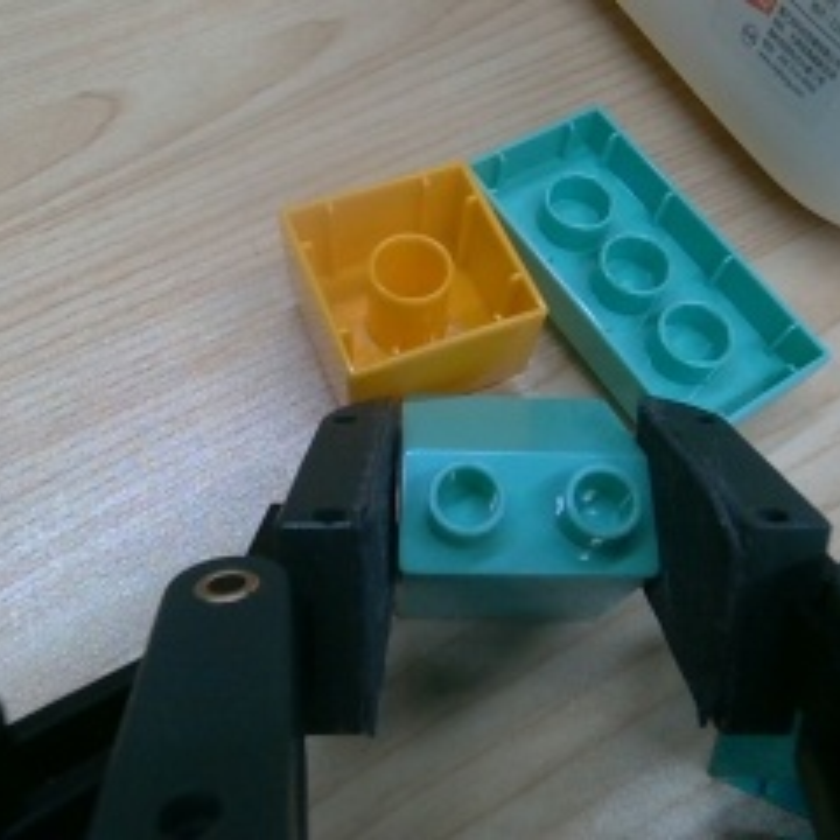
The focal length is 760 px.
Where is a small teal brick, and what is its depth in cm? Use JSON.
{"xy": [526, 498], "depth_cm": 8.3}
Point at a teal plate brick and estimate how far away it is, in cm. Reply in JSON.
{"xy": [684, 334], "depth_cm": 13.1}
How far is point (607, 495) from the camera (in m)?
0.086
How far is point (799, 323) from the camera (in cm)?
12.7
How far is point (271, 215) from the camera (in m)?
0.144
